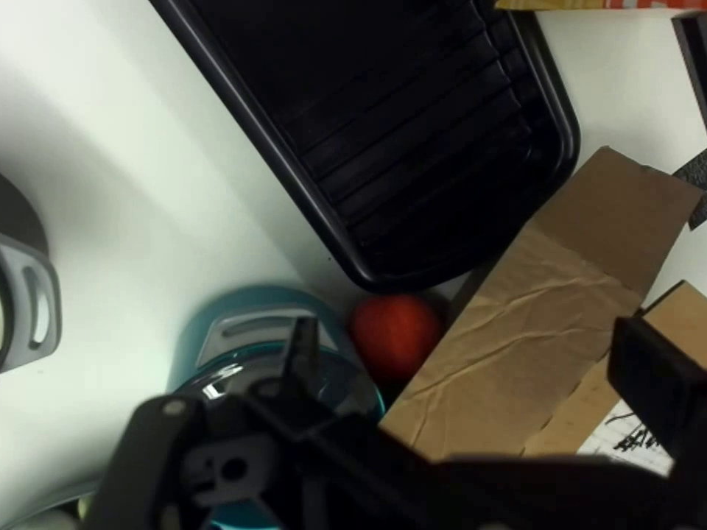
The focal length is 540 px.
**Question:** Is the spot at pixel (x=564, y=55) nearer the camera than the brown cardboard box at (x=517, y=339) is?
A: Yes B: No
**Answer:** B

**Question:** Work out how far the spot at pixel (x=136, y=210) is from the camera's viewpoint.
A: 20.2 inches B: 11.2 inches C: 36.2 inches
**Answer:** B

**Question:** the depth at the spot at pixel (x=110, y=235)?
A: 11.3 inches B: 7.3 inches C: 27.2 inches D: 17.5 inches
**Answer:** A

